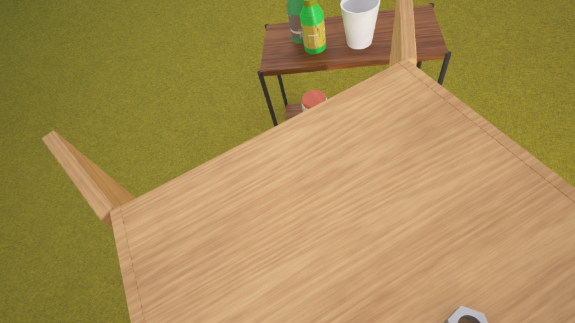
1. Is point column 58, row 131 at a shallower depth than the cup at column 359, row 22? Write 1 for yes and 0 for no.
0
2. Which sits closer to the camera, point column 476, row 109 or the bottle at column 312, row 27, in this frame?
I'd say the bottle at column 312, row 27.
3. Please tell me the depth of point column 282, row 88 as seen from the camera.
Estimated at 108.2 centimeters.
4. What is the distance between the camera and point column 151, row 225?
Close to 24.8 centimeters.
